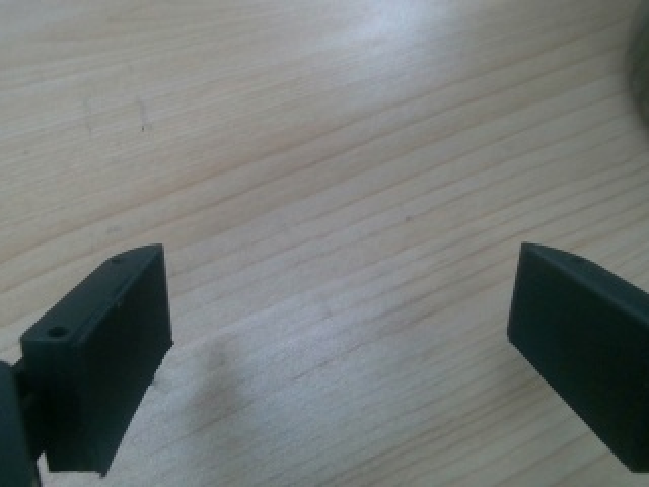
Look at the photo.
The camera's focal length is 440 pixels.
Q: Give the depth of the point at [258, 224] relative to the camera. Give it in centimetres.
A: Roughly 14.5 cm.
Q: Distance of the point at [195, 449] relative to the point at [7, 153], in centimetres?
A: Close to 12.9 cm.
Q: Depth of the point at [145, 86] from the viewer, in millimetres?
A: It's about 173 mm away.
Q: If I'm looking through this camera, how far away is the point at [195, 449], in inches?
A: About 4.5 in from the camera.
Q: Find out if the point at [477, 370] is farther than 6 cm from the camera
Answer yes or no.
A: yes
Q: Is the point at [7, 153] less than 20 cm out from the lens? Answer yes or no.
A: yes
